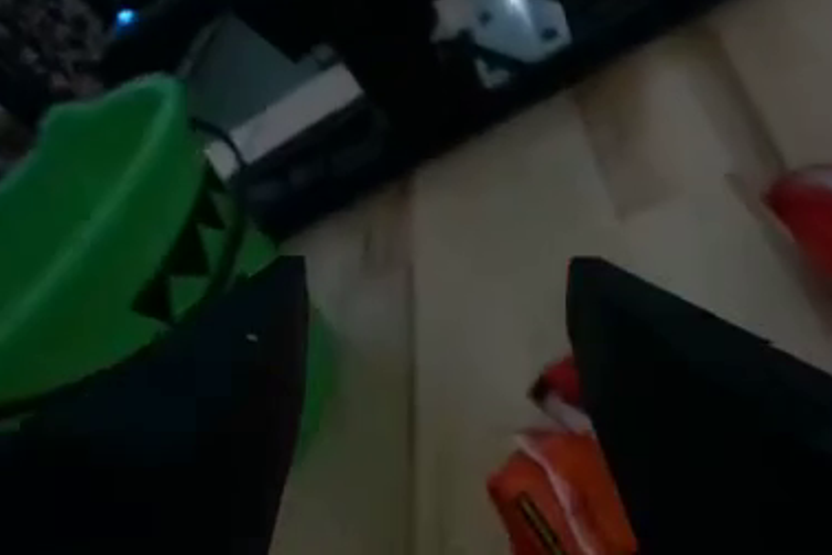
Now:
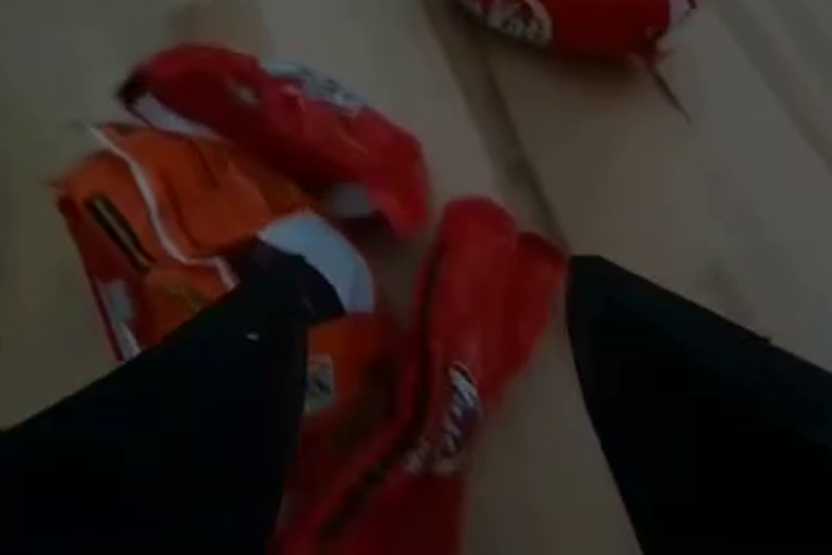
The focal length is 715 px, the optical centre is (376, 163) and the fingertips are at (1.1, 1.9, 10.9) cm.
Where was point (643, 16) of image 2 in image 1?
out of view
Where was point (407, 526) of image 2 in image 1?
out of view
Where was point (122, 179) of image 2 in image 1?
[541, 483]
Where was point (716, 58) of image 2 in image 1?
out of view
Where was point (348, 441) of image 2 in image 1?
out of view
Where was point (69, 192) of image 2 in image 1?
[499, 488]
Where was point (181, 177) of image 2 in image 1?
[590, 481]
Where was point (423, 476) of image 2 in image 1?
out of view
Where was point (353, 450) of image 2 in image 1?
out of view
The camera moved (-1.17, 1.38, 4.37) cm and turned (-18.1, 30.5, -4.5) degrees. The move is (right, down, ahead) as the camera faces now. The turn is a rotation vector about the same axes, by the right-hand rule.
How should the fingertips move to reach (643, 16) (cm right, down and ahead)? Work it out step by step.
Same point in image 1: out of view, so can't triangulate
Estimated depth ≈ 16.5 cm
Right of the camera = (x - centre x) · depth / focal length = (643 - 376) · 16.5 / 715 = 6.2 cm
Down from the camera = (y - centre y) · depth / focal length = (16 - 163) · 16.5 / 715 = -3.4 cm
Offset = (right, down, depth) - fingertips = (6.2, -3.4, 16.5) - (1.1, 1.9, 10.9) = (5.1, -5.3, 5.6) cm
Between the fingers? no
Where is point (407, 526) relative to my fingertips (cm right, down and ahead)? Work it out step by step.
Same point in image 1: out of view, so can't triangulate
Estimated depth ≈ 12.6 cm
Right of the camera = (x - centre x) · depth / focal length = (407 - 376) · 12.6 / 715 = 0.5 cm
Down from the camera = (y - centre y) · depth / focal length = (526 - 163) · 12.6 / 715 = 6.4 cm
Offset = (right, down, depth) - fingertips = (0.5, 6.4, 12.6) - (1.1, 1.9, 10.9) = (-0.6, 4.5, 1.7) cm
Between the fingers? no
